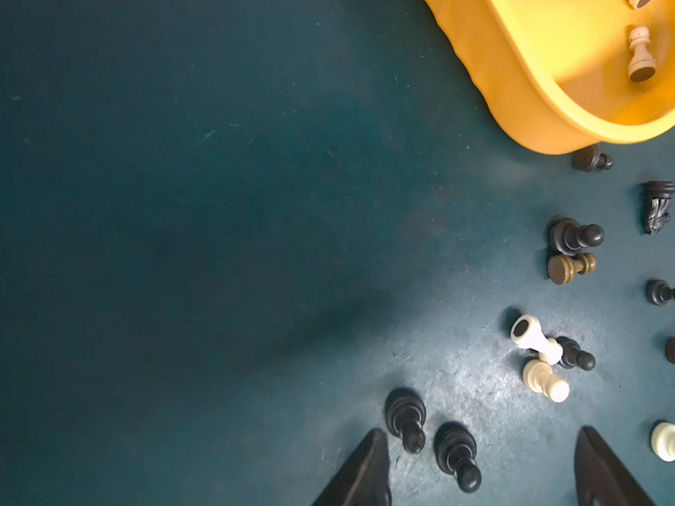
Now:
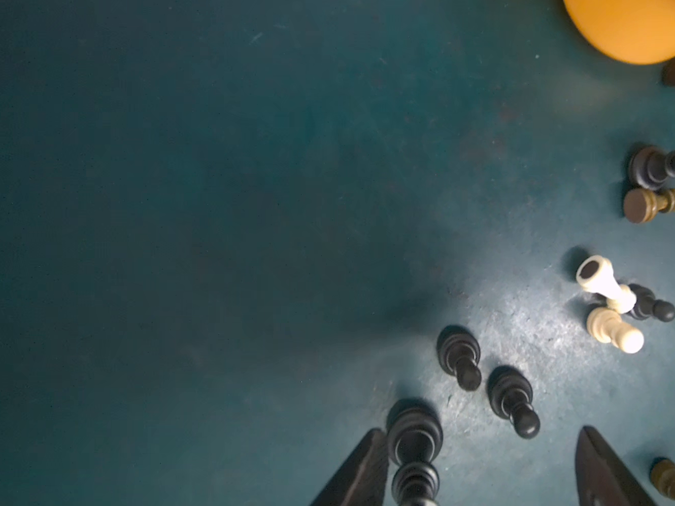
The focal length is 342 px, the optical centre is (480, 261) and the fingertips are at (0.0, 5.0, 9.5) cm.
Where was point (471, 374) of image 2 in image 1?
[415, 437]
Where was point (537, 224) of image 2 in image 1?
[474, 289]
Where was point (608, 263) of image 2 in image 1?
[536, 322]
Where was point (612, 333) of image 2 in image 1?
[543, 384]
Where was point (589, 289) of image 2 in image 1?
[521, 346]
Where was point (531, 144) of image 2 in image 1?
[465, 220]
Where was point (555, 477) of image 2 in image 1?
out of view
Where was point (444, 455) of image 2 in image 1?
out of view
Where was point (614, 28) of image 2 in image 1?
[527, 130]
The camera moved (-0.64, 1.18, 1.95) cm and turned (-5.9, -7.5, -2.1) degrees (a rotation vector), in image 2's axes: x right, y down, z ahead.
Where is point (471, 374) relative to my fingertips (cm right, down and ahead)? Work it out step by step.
In image 1: (415, 437)
Lens distortion: small, but non-square pixels can throw off triangulation
Depth by eye ≈ 12.8 cm
Right of the camera ≈ -0.3 cm
Down from the camera ≈ 4.0 cm
From the fingertips = (right, down, depth) - fingertips = (-0.3, 4.0, 12.8) - (0.0, 5.0, 9.5) = (-0.3, -1.0, 3.3) cm
Between the fingers? no
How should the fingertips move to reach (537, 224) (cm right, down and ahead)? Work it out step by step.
In image 1: (474, 289)
Lens distortion: small, but non-square pixels can throw off triangulation
Depth by eye ≈ 15.9 cm
Right of the camera = (x - centre x) * depth / focal length = (537 - 480) * 15.9 / 342 = 2.7 cm
Down from the camera = (y - centre y) * depth / focal length = (224 - 261) * 15.9 / 342 = -1.7 cm
From the fingertips = (right, down, depth) - fingertips = (2.7, -1.7, 15.9) - (0.0, 5.0, 9.5) = (2.7, -6.7, 6.4) cm
Between the fingers? no
